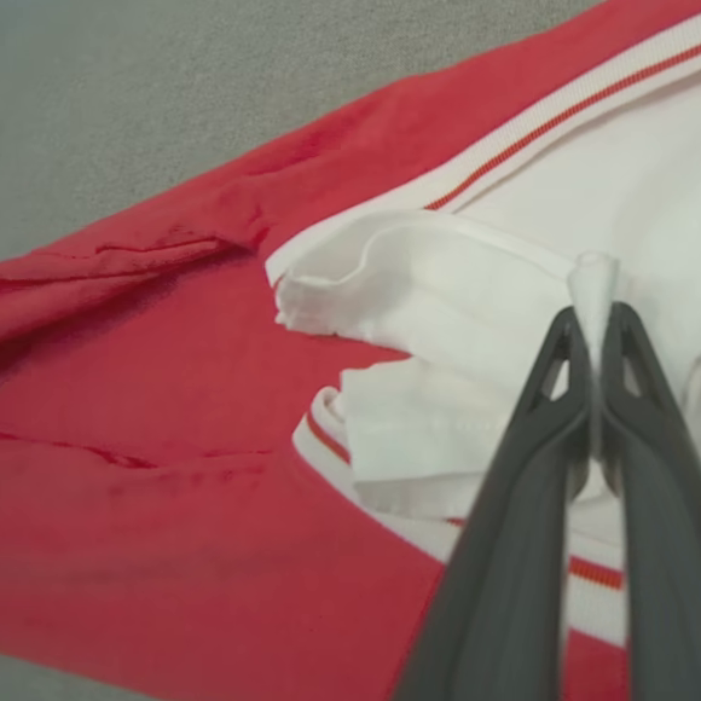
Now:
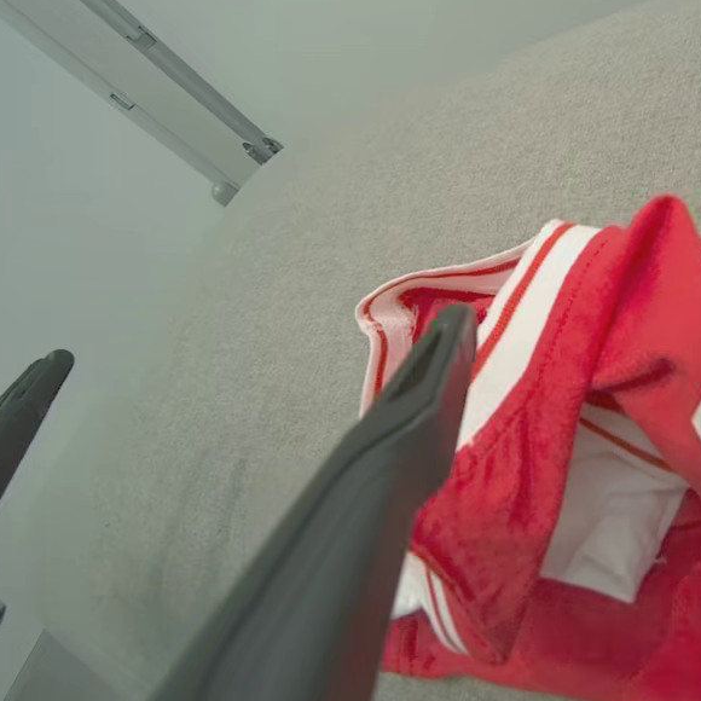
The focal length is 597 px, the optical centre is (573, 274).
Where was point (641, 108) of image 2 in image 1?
out of view
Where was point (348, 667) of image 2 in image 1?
on the gripper
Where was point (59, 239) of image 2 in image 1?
out of view
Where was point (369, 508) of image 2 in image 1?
on the gripper
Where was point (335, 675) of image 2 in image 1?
on the gripper
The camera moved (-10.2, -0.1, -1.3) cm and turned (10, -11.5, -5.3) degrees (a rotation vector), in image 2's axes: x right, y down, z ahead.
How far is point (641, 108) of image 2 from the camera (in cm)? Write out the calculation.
Same point in image 1: out of view, so can't triangulate
Depth ≈ 32.6 cm
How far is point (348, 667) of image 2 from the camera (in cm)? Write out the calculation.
Same point in image 1: it moves with the camera, so can't triangulate
Depth ≈ 6.0 cm
